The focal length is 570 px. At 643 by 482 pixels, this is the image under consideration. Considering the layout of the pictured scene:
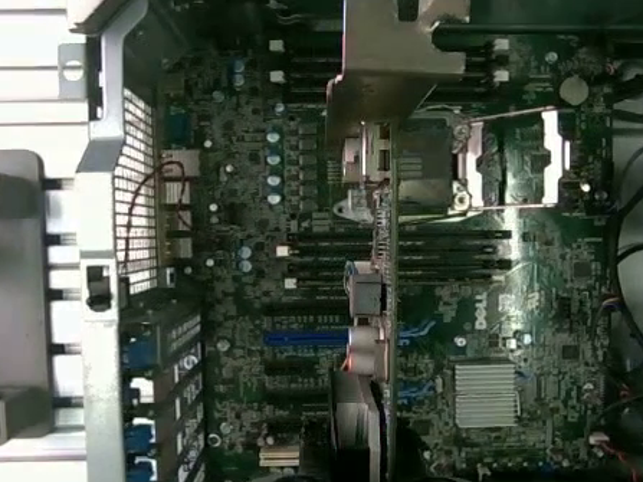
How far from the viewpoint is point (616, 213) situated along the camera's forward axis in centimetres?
37.6

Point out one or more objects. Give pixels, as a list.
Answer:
- gpu (364, 279)

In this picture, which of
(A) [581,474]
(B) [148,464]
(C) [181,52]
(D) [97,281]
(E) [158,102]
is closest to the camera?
(D) [97,281]

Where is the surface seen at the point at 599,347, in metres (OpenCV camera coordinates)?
(0.196, 0.075, 0.390)

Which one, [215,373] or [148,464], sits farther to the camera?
[215,373]

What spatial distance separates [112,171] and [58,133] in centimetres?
20.2

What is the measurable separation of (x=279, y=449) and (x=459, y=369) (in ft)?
0.444

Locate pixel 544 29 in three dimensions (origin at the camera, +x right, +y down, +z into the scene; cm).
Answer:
(15.0, -14.2, 38.4)

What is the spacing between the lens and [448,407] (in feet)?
1.279

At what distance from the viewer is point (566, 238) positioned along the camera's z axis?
38.9 cm

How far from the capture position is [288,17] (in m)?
0.369

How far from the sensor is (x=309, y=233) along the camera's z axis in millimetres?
388

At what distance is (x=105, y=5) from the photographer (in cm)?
24.7

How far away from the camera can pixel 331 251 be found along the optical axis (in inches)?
15.28

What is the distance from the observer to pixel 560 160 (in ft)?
1.110

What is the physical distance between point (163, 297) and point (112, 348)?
0.331 ft

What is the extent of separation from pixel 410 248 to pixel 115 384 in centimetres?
21.7

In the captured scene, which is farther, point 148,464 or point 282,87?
point 282,87
